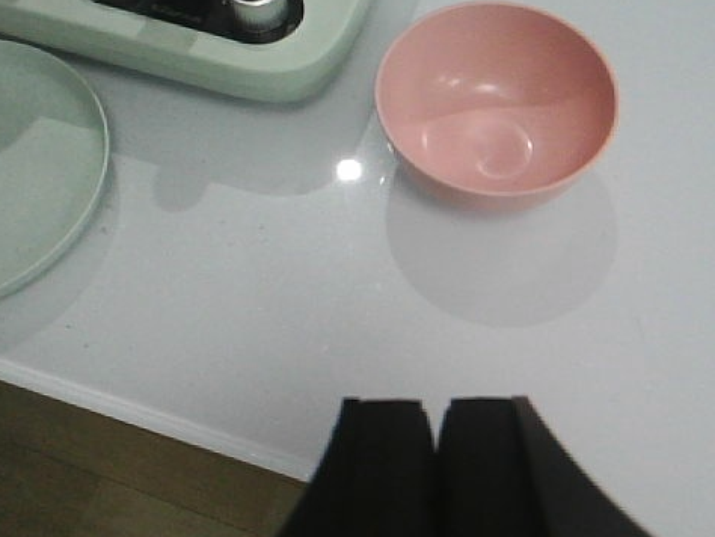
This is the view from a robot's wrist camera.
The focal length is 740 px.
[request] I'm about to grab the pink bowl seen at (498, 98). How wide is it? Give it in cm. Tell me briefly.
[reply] 13.2 centimetres wide.
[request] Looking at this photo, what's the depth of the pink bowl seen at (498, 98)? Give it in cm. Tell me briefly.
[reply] 44.4 centimetres from the camera.
